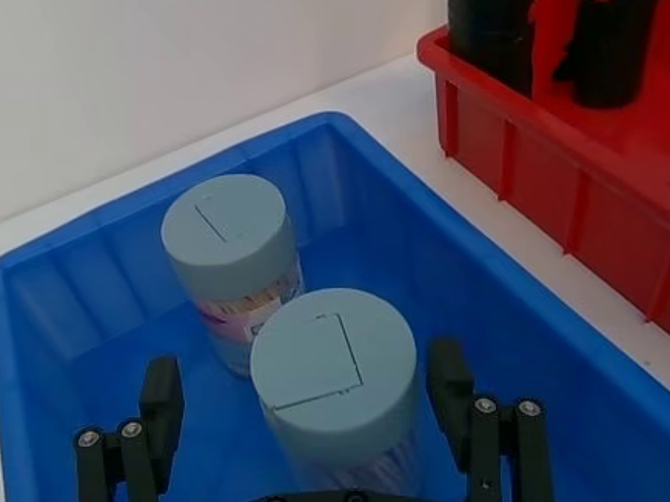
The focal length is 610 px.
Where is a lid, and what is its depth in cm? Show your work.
Location: (335, 353)
Endpoints: (334, 290), (334, 465)
Apparent size = 465 - 290 = 175 px
Actual size ≈ 5.0 cm
Depth = focal length * actual size / apparent size = 610 * 5.0 / 175 = 17.4 cm
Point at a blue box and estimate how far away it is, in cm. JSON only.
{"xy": [85, 302], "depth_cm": 27.4}
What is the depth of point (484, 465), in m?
0.142
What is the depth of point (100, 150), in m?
0.376
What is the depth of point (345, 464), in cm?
16.8
